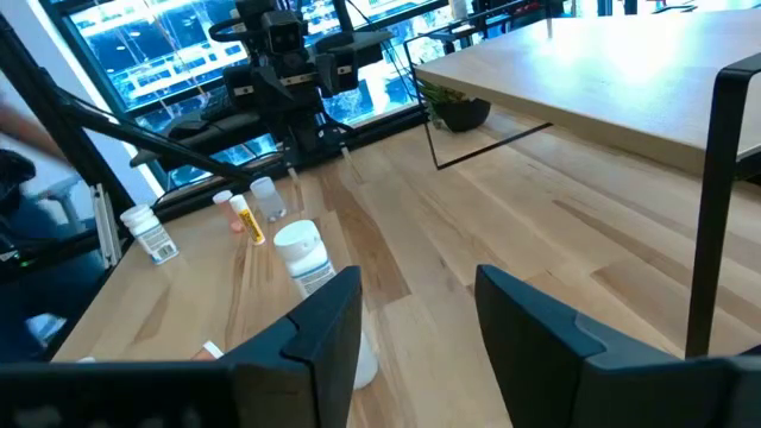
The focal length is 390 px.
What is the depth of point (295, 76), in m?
0.517
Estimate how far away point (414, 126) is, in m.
0.766
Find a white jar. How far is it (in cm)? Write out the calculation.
Position in the image: (138, 219)
Edges: (131, 208), (169, 258)
Apparent span = sqrt((169 - 131)**2 + (258 - 208)**2) = 63 px
Real span ~ 8.9 cm
Distance from the camera = focal length * real span / apparent span = 390 * 8.9 / 63 = 55.1 cm
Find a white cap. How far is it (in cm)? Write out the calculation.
Position in the image: (297, 238)
Edges: (277, 251), (316, 228)
Apparent span = sqrt((316 - 277)**2 + (251 - 228)**2) = 45 px
Real span ~ 3.9 cm
Distance from the camera = focal length * real span / apparent span = 390 * 3.9 / 45 = 33.8 cm
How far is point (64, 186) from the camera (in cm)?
72.0
